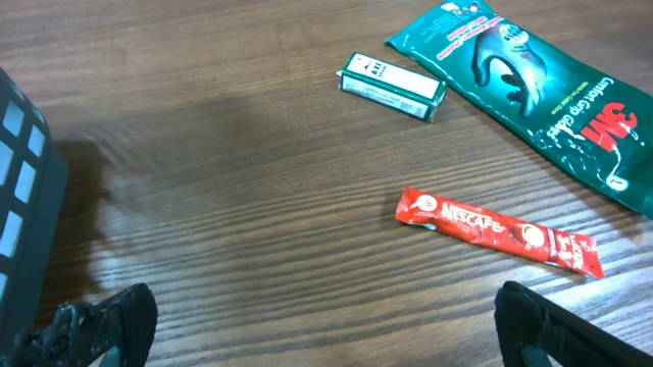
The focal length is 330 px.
the small box at pixel column 374, row 80 span across (mm) = 37
sensor-to-green packet at pixel column 567, row 107 distance (mm) = 305
the small box at pixel column 374, row 80 maximum length (mm) = 93
